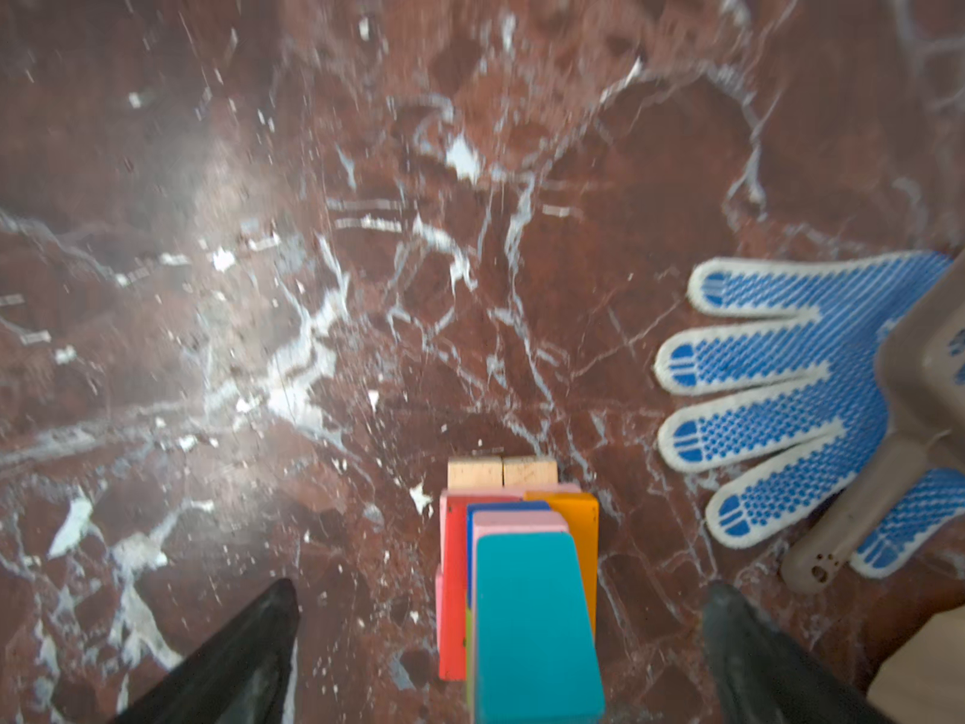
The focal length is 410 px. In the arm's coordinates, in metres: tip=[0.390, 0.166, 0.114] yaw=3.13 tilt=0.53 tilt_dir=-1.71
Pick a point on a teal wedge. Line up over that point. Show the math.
Teal wedge: at (533, 626)
Going straight down, the gripper lands at: (484, 557)
Error right in the picture ≈ 0.012 m
Error up in the picture ≈ -0.014 m
Picture right, in the arm's axes = (cos(yaw), sin(yaw)) = (cos(3.13), sin(3.13)) = (-1.000, 0.012)
Picture up, in the arm's axes = (-sin(yaw), cos(yaw)) = (-0.012, -1.000)
Move = error right · picture right + error up · picture up = 0.012 · (-1.000, 0.012) + (-0.014) · (-0.012, -1.000) = (-0.012, 0.014) m
Goal = tip + move = (0.390, 0.166) + (-0.012, 0.014) = (0.378, 0.180) m
Length of the move = √((-0.012)² + 0.014²) = 0.018 m
Lined up to begin with (within 0.02 m)? 0.018 < 0.02, so yes
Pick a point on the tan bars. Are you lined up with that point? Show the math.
Tan bars: at (502, 471)
Going straight down, the gripper lands at: (484, 557)
Error right in the picture ≈ 0.011 m
Error up in the picture ≈ 0.011 m
Picture right, in the arm's axes = (cos(yaw), sin(yaw)) = (cos(3.13), sin(3.13)) = (-1.000, 0.012)
Picture up, in the arm's axes = (-sin(yaw), cos(yaw)) = (-0.012, -1.000)
Move = error right · picture right + error up · picture up = 0.011 · (-1.000, 0.012) + 0.011 · (-0.012, -1.000) = (-0.011, -0.011) m
Goal = tip + move = (0.390, 0.166) + (-0.011, -0.011) = (0.379, 0.155) m
Length of the move = √((-0.011)² + (-0.011)²) = 0.016 m
Lined up (within 0.02 m)? 0.016 < 0.02, so yes
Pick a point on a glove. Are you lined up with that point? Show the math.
Glove: at (809, 402)
Going straight down, the gripper lands at: (484, 557)
Error right in the picture ≈ 0.166 m
Error up in the picture ≈ 0.039 m
Picture right, in the arm's axes = (cos(yaw), sin(yaw)) = (cos(3.13), sin(3.13)) = (-1.000, 0.012)
Picture up, in the arm's axes = (-sin(yaw), cos(yaw)) = (-0.012, -1.000)
Move = error right · picture right + error up · picture up = 0.166 · (-1.000, 0.012) + 0.039 · (-0.012, -1.000) = (-0.166, -0.037) m
Goal = tip + move = (0.390, 0.166) + (-0.166, -0.037) = (0.224, 0.129) m
Length of the move = √((-0.166)² + (-0.037)²) = 0.170 m
Lined up (within 0.02 m)? 0.170 ≥ 0.02, so no
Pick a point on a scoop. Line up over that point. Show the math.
Scoop: at (964, 388)
Going straight down, the gripper lands at: (484, 557)
Error right in the picture ≈ 0.219 m
Error up in the picture ≈ 0.045 m
Picture right, in the arm's axes = (cos(yaw), sin(yaw)) = (cos(3.13), sin(3.13)) = (-1.000, 0.012)
Picture up, in the arm's axes = (-sin(yaw), cos(yaw)) = (-0.012, -1.000)
Move = error right · picture right + error up · picture up = 0.219 · (-1.000, 0.012) + 0.045 · (-0.012, -1.000) = (-0.220, -0.042) m
Goal = tip + move = (0.390, 0.166) + (-0.220, -0.042) = (0.170, 0.124) m
Length of the move = √((-0.220)² + (-0.042)²) = 0.224 m
Lined up to begin with (within 0.02 m)? 0.224 ≥ 0.02, so no
